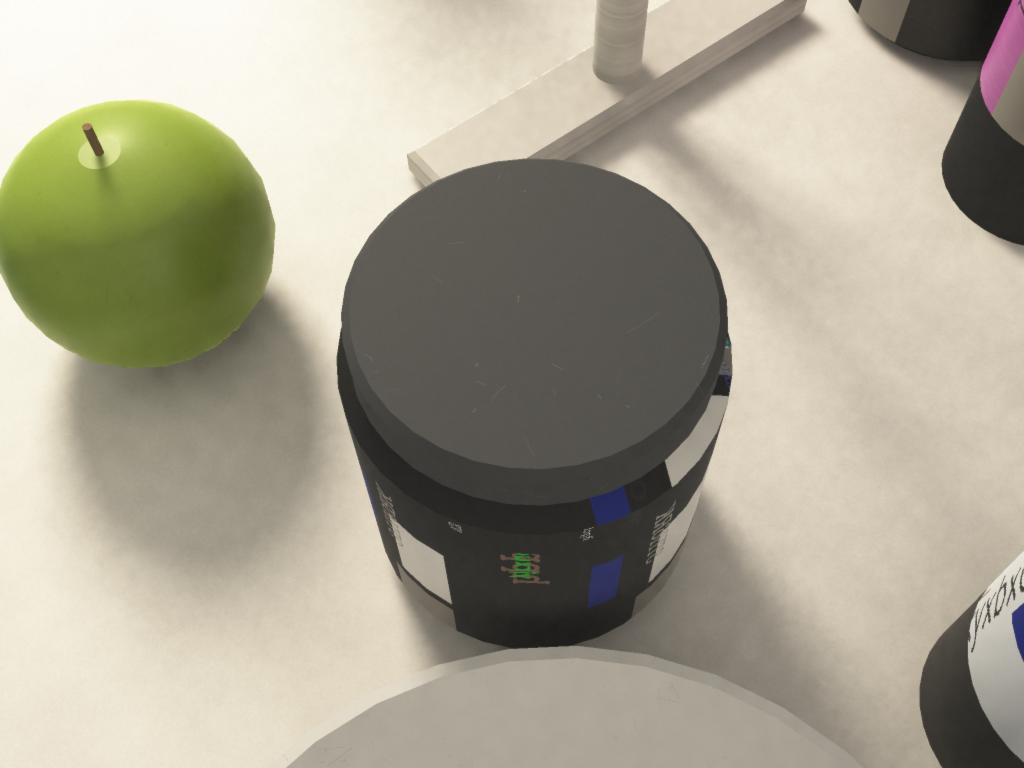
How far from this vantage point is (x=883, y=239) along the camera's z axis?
0.384 metres

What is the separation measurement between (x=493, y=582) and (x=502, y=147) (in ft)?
0.572

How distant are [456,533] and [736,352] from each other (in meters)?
0.146

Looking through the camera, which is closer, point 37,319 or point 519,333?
point 519,333

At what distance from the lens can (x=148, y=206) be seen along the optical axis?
0.309 meters

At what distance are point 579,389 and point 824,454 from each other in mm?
136

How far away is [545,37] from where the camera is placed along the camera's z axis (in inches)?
17.03

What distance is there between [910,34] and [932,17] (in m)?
0.011

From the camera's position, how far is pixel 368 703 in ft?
0.892

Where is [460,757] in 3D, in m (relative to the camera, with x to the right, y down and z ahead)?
(-0.013, 0.091, 0.284)

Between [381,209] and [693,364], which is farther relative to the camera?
[381,209]

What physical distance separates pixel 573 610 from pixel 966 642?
9.4 centimetres

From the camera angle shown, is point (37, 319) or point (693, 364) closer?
point (693, 364)

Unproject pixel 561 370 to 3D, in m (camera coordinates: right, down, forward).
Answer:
(0.010, -0.003, 0.238)

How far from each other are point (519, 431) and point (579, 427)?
0.47 inches

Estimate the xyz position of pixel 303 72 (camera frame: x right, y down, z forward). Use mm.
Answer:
(-76, -114, 426)

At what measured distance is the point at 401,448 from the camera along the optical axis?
0.239 metres

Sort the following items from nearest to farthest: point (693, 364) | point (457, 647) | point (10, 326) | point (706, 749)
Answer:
point (693, 364) < point (706, 749) < point (457, 647) < point (10, 326)

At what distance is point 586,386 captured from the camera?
23.6 centimetres

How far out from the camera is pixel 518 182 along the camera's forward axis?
26.3 centimetres

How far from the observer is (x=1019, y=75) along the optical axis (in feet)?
1.113

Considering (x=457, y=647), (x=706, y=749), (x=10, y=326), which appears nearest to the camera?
(x=706, y=749)

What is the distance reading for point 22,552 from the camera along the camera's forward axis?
0.334 m
